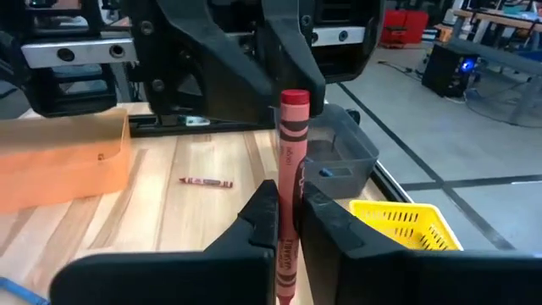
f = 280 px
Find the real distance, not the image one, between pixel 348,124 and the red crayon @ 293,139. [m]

Pixel 348,124 and the red crayon @ 293,139 are 0.474 m apart.

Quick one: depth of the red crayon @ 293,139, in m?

The distance between the lens and the red crayon @ 293,139 is 0.080 m.

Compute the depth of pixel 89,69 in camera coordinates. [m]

Seen from the camera, pixel 89,69 lies at a depth of 0.138 m.

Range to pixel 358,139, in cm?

Pixel 358,139 is at a depth of 47.5 cm.

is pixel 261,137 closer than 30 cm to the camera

no

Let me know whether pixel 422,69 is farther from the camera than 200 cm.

yes

